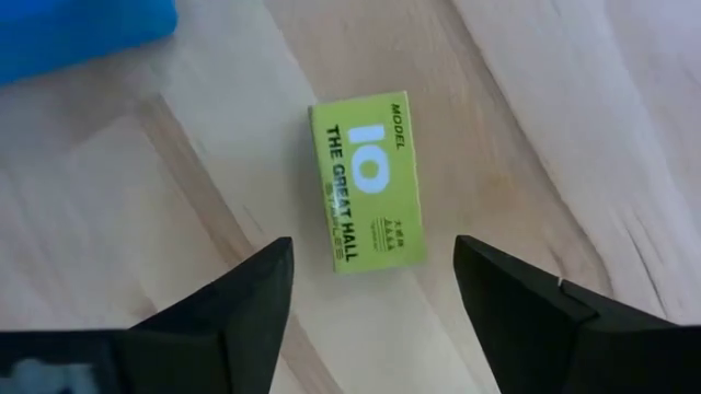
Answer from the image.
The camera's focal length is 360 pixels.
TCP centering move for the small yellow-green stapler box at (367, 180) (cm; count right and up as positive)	-1, +2
